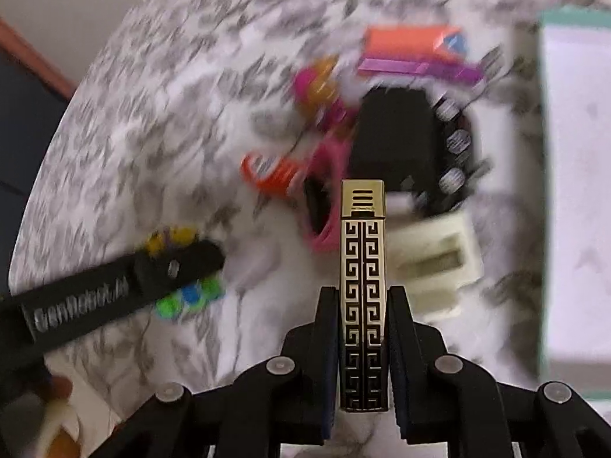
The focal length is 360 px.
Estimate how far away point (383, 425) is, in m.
0.17
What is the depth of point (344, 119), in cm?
22.3
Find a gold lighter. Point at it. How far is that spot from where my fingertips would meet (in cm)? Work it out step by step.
Where the fingertips would meet: at (360, 304), depth ≈ 12.9 cm
Gold lighter: at (364, 353), depth ≈ 10.4 cm
Forward = object depth - fingertip depth = 10.4 - 12.9 = -2.5 cm
Right of the fingertips ≈ 0.1 cm
Down from the fingertips ≈ 0.9 cm
Distance = √(forward² + right² + down²) = √((-2.5)² + 0.1² + 0.9²) = 2.7 cm
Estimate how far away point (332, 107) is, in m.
0.23
